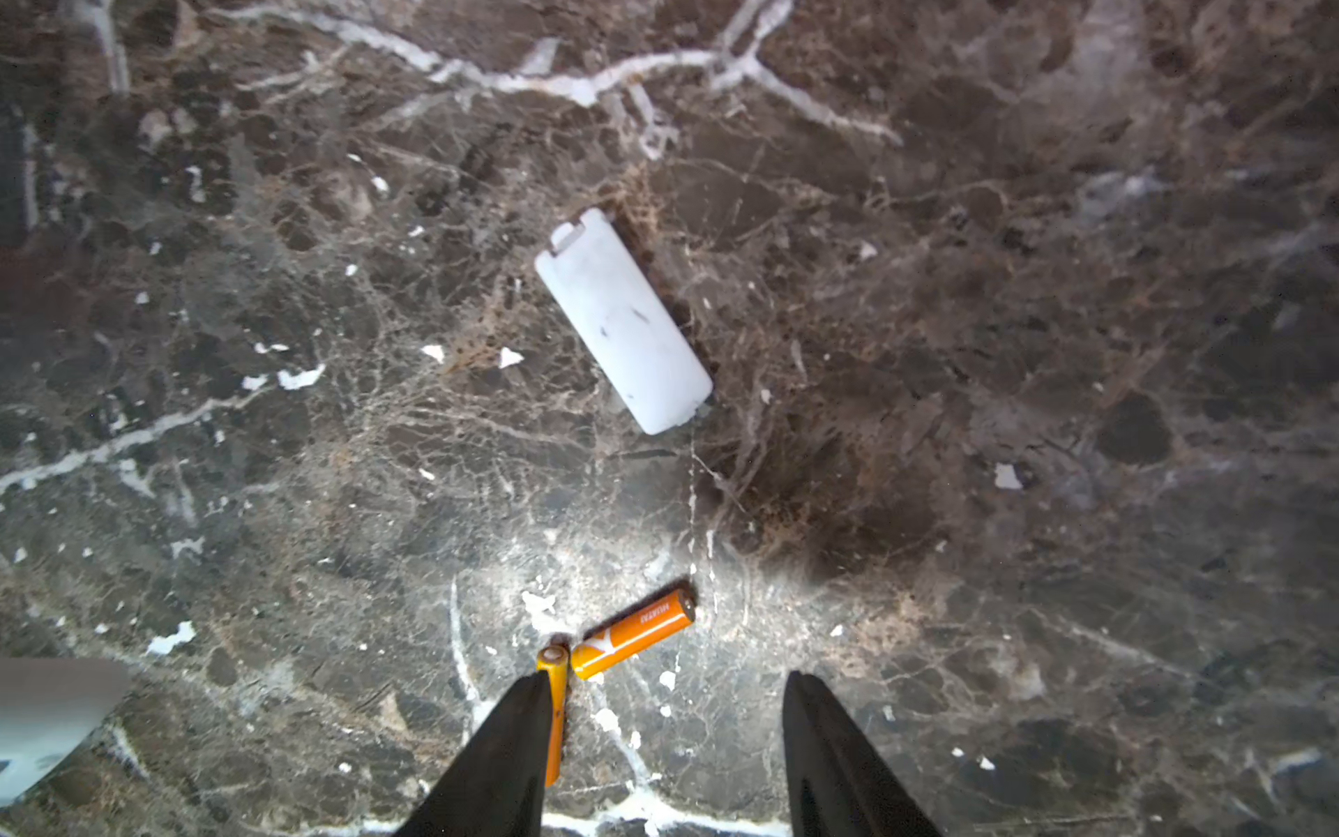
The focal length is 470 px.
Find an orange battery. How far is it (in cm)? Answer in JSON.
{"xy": [667, 614], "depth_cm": 14.2}
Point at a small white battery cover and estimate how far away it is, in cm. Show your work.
Position in the image: (593, 277)
Opposite edges: (559, 226), (686, 421)
Apparent size = √((686 - 559)² + (421 - 226)²) = 233 px
Real size ≈ 6.4 cm
Distance from the camera = focal length · real size / apparent size = 470 · 6.4 / 233 = 12.9 cm
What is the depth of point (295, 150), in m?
0.162
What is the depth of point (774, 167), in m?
0.130
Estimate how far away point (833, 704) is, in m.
0.081
